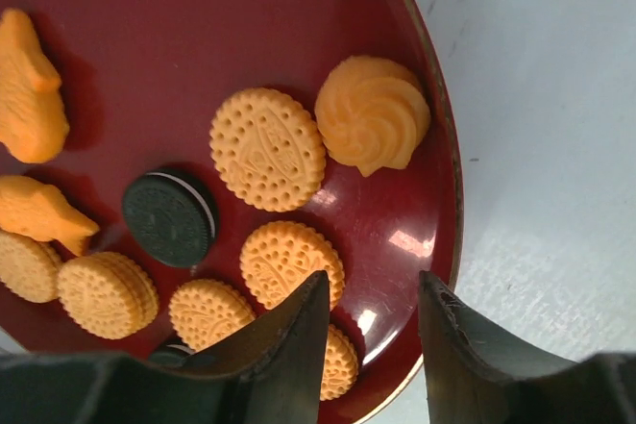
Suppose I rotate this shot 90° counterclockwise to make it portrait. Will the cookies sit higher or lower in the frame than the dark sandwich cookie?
higher
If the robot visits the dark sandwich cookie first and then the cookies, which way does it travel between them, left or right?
right
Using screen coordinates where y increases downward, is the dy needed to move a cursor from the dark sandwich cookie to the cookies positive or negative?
negative
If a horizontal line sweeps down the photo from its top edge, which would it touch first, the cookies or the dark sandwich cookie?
the cookies
